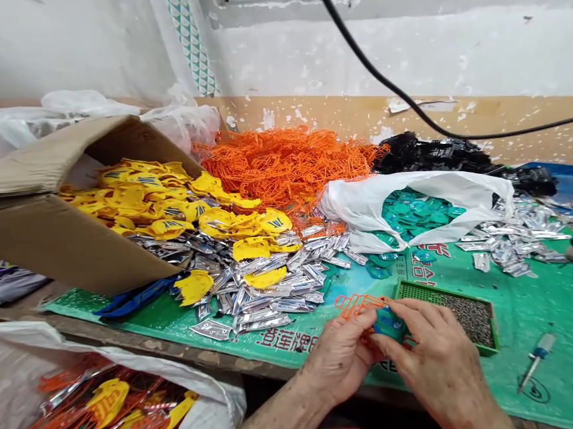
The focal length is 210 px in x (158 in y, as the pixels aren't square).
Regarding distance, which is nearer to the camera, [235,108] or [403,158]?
[403,158]

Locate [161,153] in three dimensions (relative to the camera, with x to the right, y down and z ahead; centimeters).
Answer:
(-27.9, -18.8, 56.8)

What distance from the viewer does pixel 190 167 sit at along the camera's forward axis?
22.40 inches

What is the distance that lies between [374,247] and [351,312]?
19.4cm

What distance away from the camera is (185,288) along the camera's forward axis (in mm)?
404

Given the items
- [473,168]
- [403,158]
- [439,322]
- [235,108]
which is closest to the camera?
[439,322]

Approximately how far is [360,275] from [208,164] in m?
0.59

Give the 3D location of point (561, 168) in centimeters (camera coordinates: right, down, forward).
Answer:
(101.5, -22.9, 58.9)

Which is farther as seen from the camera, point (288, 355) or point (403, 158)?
point (403, 158)

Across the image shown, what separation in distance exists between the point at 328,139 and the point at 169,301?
653 mm

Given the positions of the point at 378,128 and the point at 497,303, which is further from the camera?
the point at 378,128

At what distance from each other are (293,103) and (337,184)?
50.8cm

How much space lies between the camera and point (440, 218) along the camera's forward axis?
1.492 feet

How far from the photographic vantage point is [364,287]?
36.2cm

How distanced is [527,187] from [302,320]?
0.82m

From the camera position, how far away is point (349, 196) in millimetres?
484

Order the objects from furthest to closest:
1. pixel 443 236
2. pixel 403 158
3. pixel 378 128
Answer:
1. pixel 378 128
2. pixel 403 158
3. pixel 443 236

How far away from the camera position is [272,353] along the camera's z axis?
29.8 centimetres

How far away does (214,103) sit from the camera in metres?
0.88

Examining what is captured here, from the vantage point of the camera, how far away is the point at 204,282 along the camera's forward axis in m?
0.40

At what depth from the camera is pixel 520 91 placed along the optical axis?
499 mm

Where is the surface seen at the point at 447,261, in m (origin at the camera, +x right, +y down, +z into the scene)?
(0.327, 0.129, 0.373)

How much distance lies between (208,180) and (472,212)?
65.1 cm
